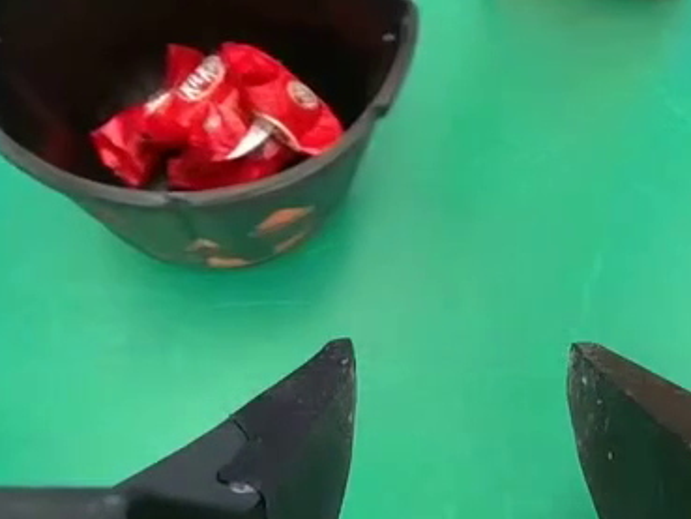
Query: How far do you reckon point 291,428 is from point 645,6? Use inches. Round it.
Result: Approximately 19 inches.
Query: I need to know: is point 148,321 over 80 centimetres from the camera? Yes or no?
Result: No
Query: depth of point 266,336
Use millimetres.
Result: 335 millimetres from the camera.
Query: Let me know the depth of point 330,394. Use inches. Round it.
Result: It's about 3 inches away.
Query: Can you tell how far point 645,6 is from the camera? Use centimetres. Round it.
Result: I'd say 43 centimetres.
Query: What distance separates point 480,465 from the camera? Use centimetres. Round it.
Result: Estimated at 32 centimetres.
